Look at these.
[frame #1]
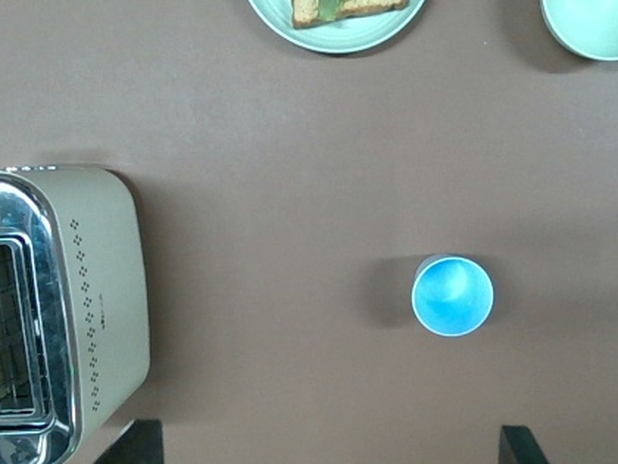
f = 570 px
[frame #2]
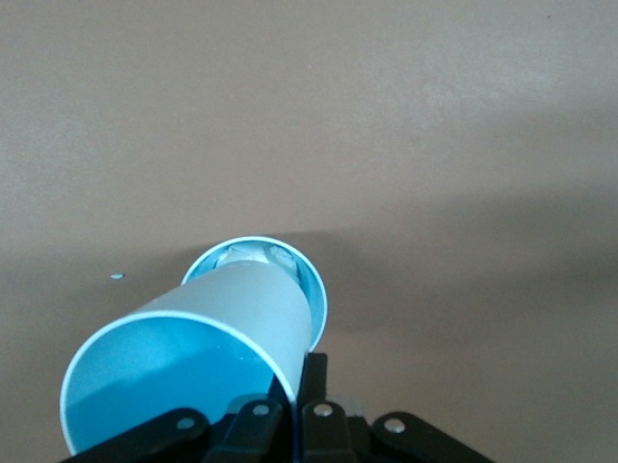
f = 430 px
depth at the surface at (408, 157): 298 mm
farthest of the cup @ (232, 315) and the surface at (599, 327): the surface at (599, 327)
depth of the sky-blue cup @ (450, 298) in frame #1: 596 mm
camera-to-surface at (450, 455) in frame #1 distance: 637 mm
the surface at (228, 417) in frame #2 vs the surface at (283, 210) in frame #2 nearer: the surface at (228, 417) in frame #2
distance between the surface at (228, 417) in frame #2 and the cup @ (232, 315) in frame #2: 29 mm
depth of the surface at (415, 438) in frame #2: 104 mm
